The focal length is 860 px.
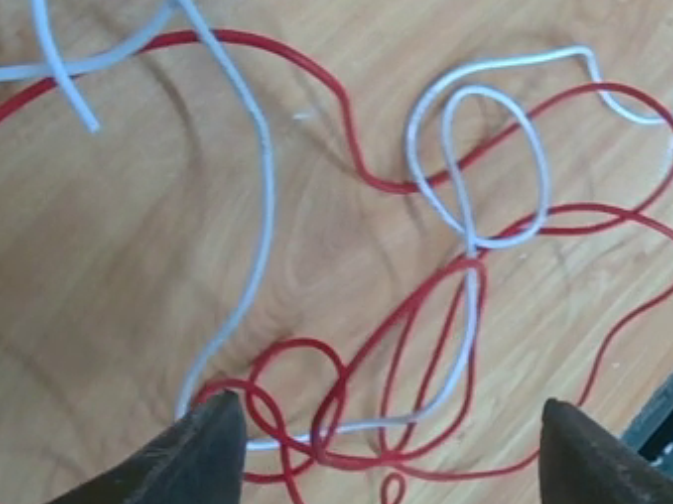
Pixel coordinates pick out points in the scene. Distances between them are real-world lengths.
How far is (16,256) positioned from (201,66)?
0.045m

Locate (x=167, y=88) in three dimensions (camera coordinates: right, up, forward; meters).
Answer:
(-0.029, 0.028, 0.152)

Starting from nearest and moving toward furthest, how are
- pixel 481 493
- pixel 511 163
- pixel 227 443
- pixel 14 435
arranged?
1. pixel 227 443
2. pixel 14 435
3. pixel 511 163
4. pixel 481 493

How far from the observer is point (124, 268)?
15.9 cm

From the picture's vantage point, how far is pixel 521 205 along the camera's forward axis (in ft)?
0.748

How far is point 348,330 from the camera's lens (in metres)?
0.202

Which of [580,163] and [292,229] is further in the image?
[580,163]

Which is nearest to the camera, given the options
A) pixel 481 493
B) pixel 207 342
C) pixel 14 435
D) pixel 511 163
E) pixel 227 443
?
pixel 227 443

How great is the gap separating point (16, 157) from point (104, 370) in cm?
4.4

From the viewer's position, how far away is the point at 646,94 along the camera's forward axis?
235 millimetres

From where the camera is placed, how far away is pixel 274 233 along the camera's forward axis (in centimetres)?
17.8

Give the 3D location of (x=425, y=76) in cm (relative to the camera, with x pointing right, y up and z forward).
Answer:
(2.0, 3.8, 19.0)

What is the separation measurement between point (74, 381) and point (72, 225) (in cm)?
3.1

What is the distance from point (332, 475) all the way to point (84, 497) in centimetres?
12.5

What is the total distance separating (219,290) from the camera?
0.572 feet

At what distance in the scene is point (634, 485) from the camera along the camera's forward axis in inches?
3.92

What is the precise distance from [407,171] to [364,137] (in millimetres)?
17

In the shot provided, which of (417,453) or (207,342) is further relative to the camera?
(417,453)

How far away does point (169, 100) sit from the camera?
15.4 centimetres

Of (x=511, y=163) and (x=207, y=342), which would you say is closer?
(x=207, y=342)

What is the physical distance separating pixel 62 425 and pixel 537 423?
0.536 feet

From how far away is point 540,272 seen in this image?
245 mm

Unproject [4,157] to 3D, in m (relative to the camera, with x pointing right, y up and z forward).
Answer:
(-0.051, 0.014, 0.139)
